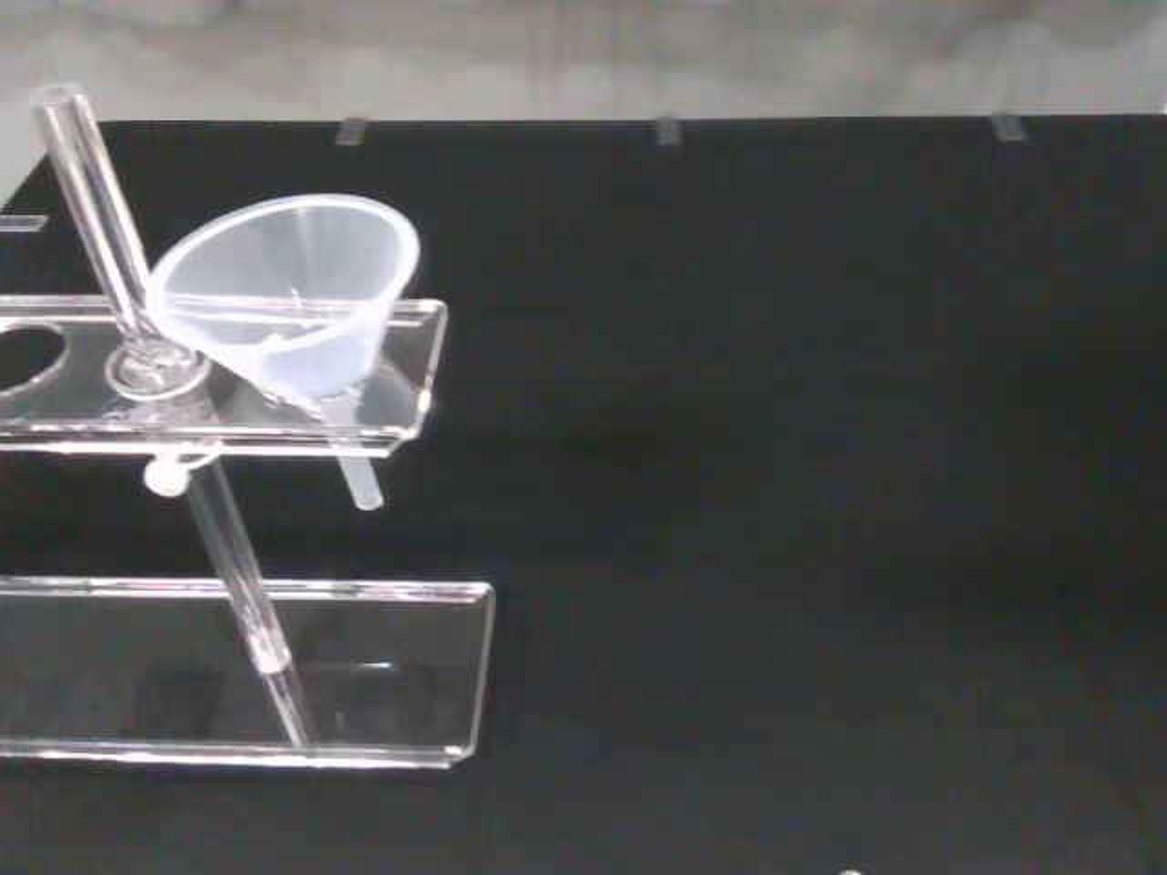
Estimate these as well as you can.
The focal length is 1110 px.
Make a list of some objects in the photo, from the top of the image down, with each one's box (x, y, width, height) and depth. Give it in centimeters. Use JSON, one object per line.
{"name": "clear acrylic funnel stand", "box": [0, 86, 494, 683], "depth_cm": 41.6}
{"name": "translucent plastic funnel", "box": [146, 195, 273, 312], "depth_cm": 42.4}

